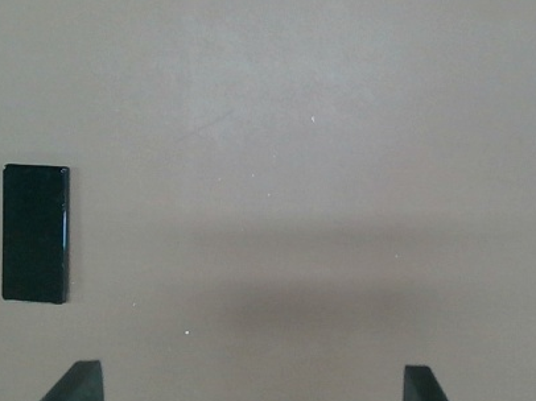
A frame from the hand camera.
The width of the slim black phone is 75 millimetres.
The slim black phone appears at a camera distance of 574 millimetres.
